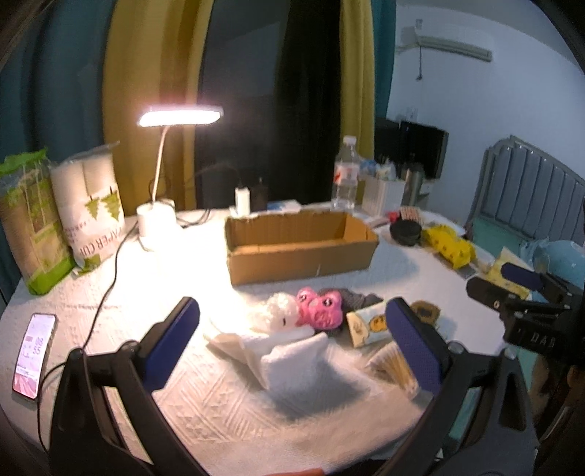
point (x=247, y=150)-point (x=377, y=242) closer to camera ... point (x=377, y=242)
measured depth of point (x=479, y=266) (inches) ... 16.0
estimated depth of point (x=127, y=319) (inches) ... 9.7
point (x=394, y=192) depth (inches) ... 23.6
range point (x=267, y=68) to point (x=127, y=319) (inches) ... 41.1
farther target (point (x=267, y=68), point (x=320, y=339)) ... point (x=267, y=68)
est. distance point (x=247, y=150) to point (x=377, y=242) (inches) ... 29.7
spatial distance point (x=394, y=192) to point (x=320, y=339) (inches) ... 20.8
